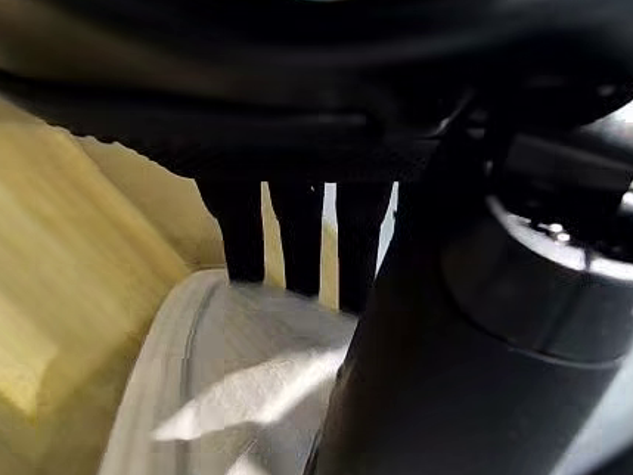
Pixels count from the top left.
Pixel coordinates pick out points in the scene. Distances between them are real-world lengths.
**Question:** Straight-line distance, the point at (101, 18) to the point at (78, 115)?
**Answer:** 0.018 m

**Question:** What's the as-the-crow-flies distance from the point at (137, 15) to the point at (9, 47)?
**Answer:** 0.019 m

**Question:** I need the depth offset of the point at (353, 465) relative to the point at (137, 15), please.
**Answer:** 0.022 m

**Question:** How far off is the point at (387, 373) from whoever took this picture?
[A] 0.040 m [B] 0.061 m
**Answer:** B

**Question:** which is nearer, the point at (101, 18) or the point at (75, 443)
[A] the point at (101, 18) [B] the point at (75, 443)
**Answer:** A

**Question:** What's the depth of the point at (9, 47) in this frame?
[A] 0.104 m [B] 0.056 m
**Answer:** B

**Question:** Under 0.093 m from the camera, the point at (78, 115)?
[A] No [B] Yes
**Answer:** B

